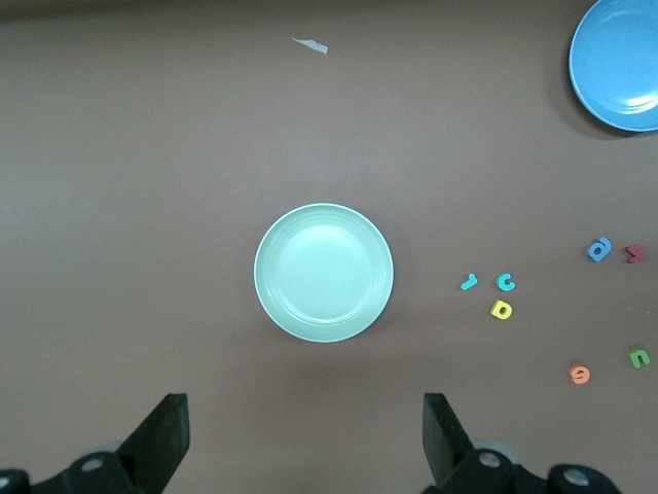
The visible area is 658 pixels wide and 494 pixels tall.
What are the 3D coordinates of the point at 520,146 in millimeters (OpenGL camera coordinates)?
(271, 150, -568)

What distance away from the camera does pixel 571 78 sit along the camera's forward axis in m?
0.559

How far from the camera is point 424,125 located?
571 mm

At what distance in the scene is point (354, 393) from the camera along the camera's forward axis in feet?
1.956

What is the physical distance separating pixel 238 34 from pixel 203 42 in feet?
0.172

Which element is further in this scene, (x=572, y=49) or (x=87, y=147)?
(x=87, y=147)

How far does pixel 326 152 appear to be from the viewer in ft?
1.896

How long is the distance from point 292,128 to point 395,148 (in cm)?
15.2

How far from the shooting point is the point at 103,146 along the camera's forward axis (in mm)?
588

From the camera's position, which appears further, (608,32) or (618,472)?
(618,472)

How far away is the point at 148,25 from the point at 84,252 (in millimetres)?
349

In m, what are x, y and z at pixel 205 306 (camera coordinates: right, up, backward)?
(-0.190, -0.082, -0.596)

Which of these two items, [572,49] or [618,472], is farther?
[618,472]

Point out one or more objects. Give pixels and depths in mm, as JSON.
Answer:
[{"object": "green plate", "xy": [324, 274], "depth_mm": 582}]

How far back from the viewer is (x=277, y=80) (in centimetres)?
57.4

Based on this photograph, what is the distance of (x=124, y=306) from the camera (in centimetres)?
60.0

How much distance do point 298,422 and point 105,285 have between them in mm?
359

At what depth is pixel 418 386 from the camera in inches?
23.33
